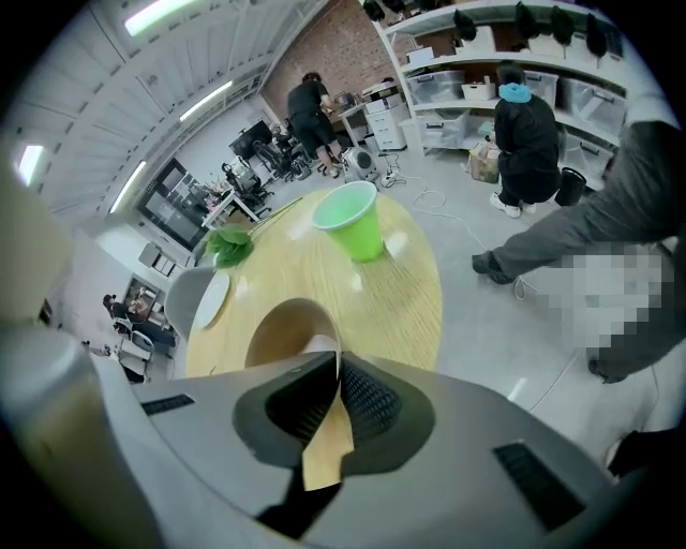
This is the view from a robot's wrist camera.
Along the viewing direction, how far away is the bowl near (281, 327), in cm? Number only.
13.6
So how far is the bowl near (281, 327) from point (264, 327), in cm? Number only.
1.6
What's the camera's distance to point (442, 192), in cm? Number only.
118.1
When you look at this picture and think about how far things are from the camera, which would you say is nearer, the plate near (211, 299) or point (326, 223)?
point (326, 223)
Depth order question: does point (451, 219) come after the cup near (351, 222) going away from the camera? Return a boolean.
true
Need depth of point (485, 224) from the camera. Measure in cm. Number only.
86.2
